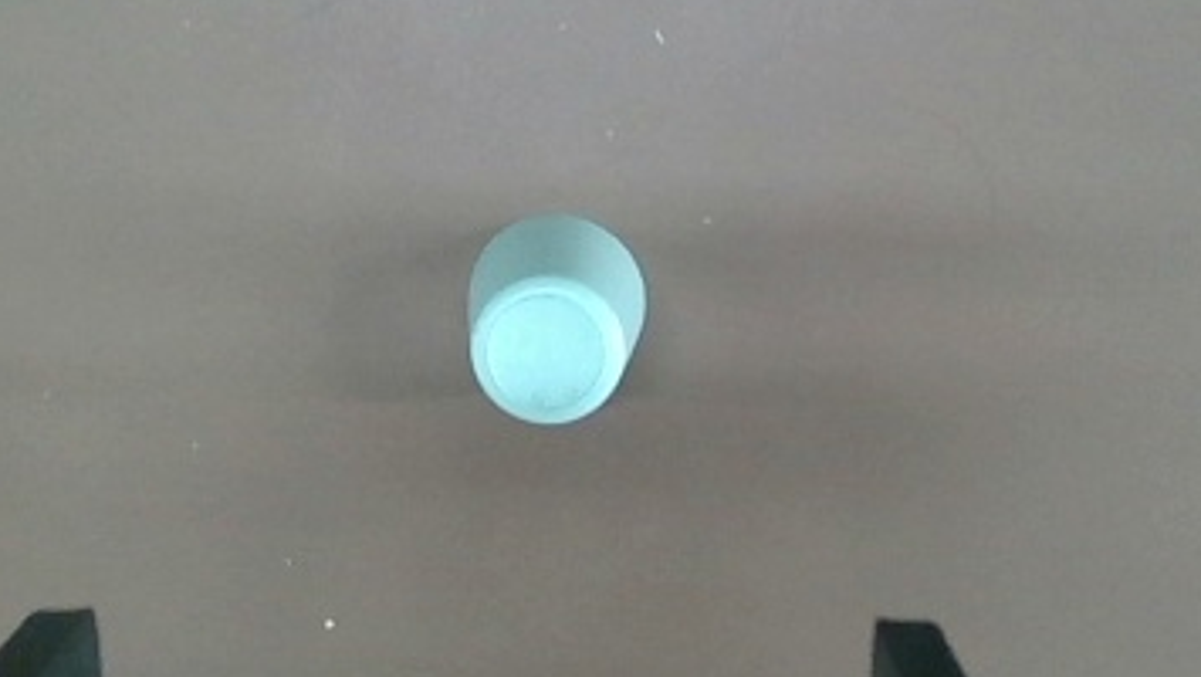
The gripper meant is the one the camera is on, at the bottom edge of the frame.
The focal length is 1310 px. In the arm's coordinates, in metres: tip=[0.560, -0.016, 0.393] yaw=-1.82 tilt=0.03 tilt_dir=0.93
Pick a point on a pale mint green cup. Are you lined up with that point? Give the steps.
Pale mint green cup: at (556, 319)
Where the gripper would land: (576, 222)
Error right in the picture: about -0.005 m
Error up in the picture: about -0.025 m
Picture right, in the arm's axes = (cos(yaw), sin(yaw)) = (cos(-1.82), sin(-1.82)) = (-0.247, -0.969)
Picture up, in the arm's axes = (-sin(yaw), cos(yaw)) = (0.969, -0.247)
Move = error right * picture right + error up * picture up = -0.005 * (-0.247, -0.969) + (-0.025) * (0.969, -0.247) = (-0.023, 0.011) m
Goal = tip + move = (0.560, -0.016) + (-0.023, 0.011) = (0.537, -0.005) m
Distance to move = sqrt((-0.023)^2 + 0.011^2) = 0.025 m
Lined up (within 0.02 m)? 0.025 >= 0.02, so no
